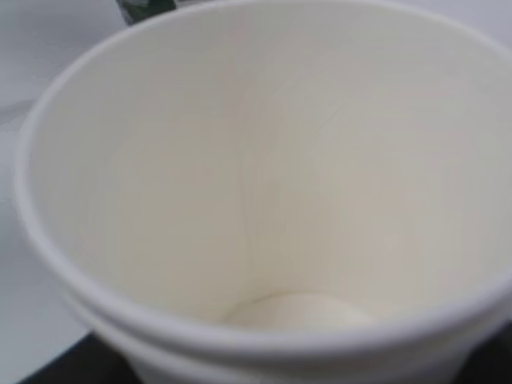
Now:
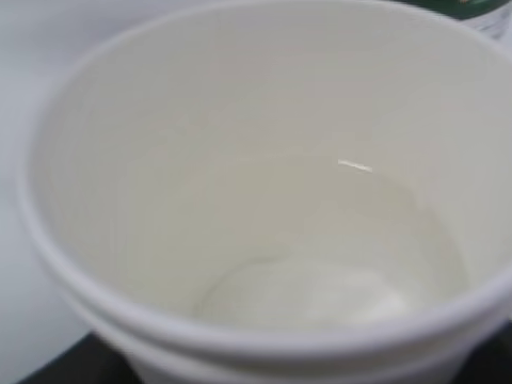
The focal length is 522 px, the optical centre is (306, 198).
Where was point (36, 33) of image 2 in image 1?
[7, 29]
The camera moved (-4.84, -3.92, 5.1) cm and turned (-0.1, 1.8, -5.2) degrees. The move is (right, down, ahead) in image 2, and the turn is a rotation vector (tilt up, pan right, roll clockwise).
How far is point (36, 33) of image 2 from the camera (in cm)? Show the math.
Same point in image 1: (7, 29)
Lens distortion: small
Without the rotation = (7, 29) rotated by (0.1, -1.8, 5.2) degrees = (2, -3)
Shift in y = -3 − 33 = -36 px
Pixels from centre = -3 − 198 = -201 px
Depth = (focal length × move down − pixels from centre × move ahead) ÷ shift = (522 × (-3.92) − (-201) × 5.1) ÷ (-36) = (-2046.24 − (-1025.1)) ÷ (-36) = -1021.14 ÷ (-36) = 28.4 cm
